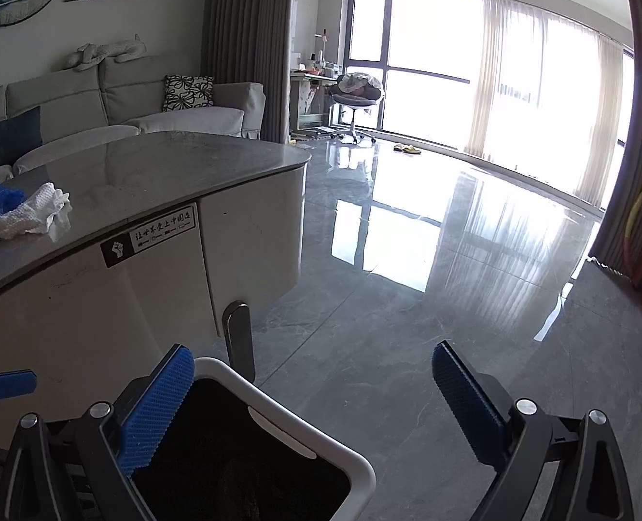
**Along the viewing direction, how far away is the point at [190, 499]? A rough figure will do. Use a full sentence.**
The point at [190, 499] has a depth from the camera of 0.26 meters.

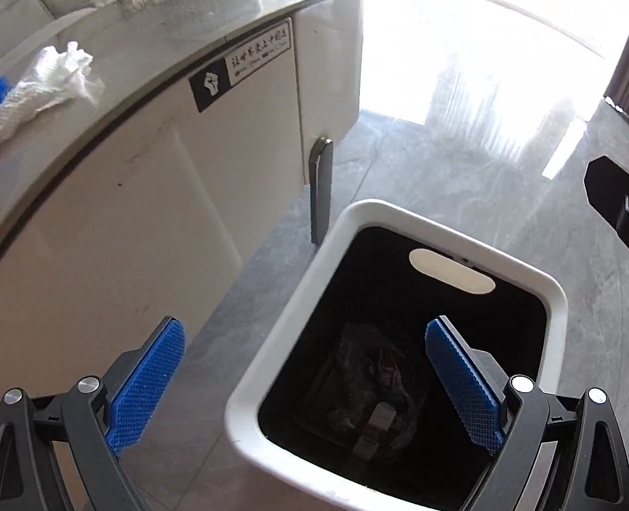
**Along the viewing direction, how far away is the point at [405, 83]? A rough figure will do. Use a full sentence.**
The point at [405, 83] has a depth from the camera of 0.86 meters.

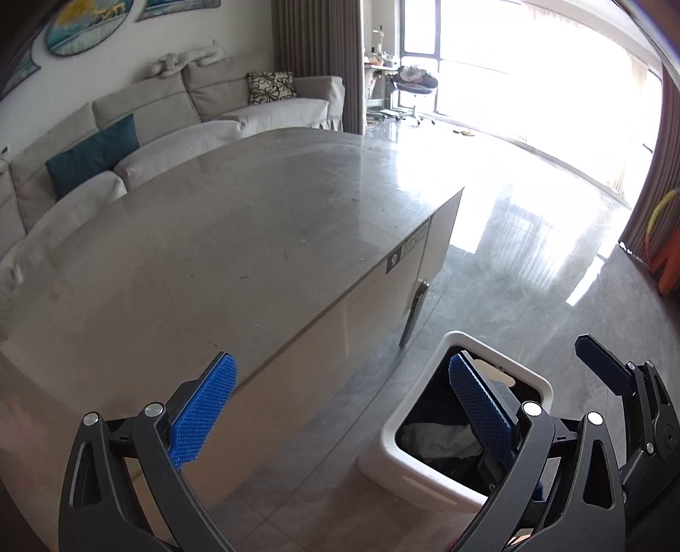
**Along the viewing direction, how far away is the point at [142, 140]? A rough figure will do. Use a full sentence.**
The point at [142, 140] has a depth from the camera of 1.12 meters.

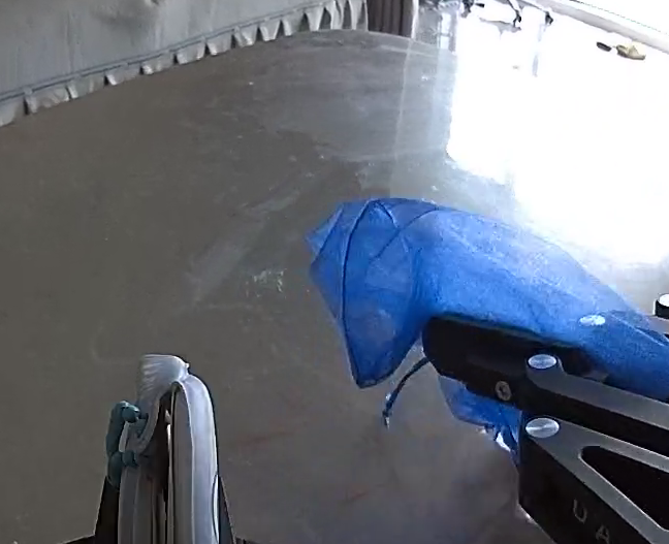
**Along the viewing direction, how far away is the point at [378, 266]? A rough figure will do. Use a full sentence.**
The point at [378, 266] has a depth from the camera of 0.17 meters.

